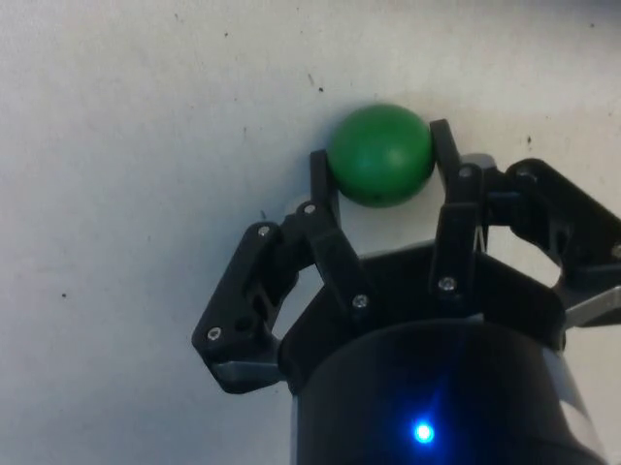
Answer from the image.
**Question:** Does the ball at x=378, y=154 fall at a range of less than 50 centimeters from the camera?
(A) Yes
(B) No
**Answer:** A

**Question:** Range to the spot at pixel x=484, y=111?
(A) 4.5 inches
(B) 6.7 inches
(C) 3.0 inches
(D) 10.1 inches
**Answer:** D

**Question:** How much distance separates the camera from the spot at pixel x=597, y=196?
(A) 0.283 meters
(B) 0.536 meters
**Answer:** A

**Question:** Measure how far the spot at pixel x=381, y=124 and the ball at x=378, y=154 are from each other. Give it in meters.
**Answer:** 0.012 meters.

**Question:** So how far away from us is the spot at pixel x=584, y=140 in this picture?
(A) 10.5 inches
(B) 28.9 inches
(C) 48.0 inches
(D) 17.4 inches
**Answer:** A

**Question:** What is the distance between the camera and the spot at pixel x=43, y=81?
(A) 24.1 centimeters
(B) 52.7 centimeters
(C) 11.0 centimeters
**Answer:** A

